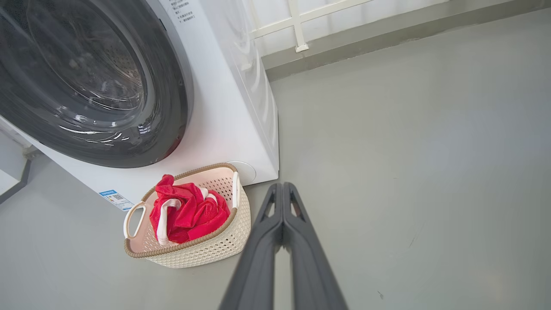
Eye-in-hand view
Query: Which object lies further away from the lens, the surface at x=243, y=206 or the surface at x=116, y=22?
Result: The surface at x=243, y=206
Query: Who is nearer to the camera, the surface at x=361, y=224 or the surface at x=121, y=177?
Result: The surface at x=361, y=224
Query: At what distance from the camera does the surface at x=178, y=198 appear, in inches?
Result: 19.2 in
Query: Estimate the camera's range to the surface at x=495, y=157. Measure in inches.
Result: 18.4 in
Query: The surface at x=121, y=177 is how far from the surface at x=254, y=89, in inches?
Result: 18.3 in
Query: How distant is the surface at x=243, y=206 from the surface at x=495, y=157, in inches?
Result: 23.3 in
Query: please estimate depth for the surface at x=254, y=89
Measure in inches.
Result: 22.1 in
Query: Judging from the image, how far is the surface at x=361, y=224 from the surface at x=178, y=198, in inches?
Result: 16.2 in
